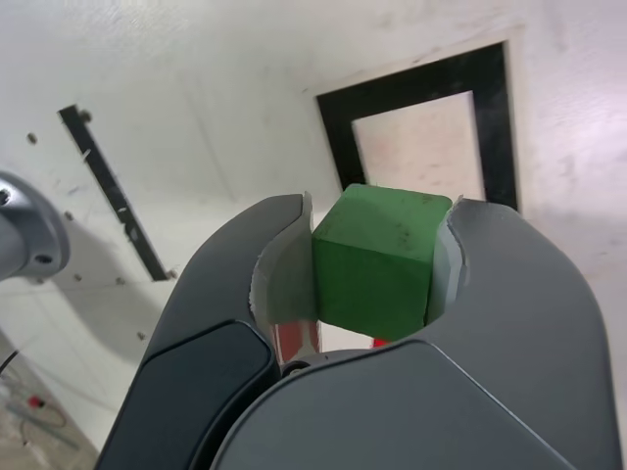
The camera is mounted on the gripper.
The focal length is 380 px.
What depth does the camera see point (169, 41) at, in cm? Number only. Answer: 22.4
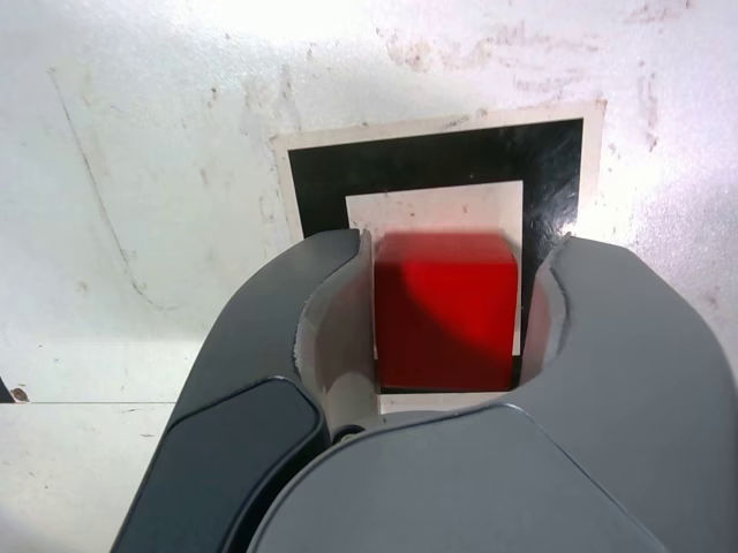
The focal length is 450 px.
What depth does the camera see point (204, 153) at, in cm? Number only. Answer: 16.1
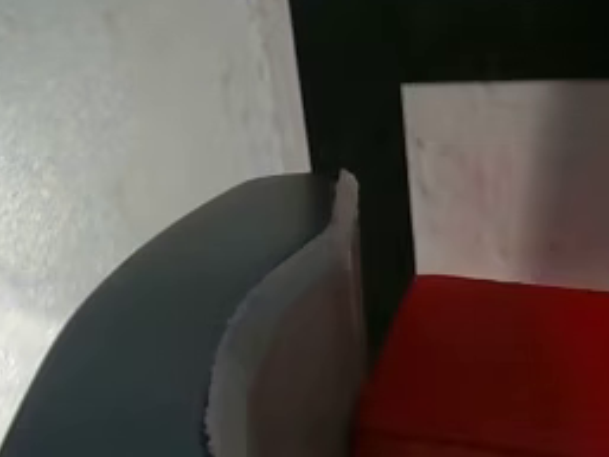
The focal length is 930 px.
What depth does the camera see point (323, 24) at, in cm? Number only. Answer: 15.6
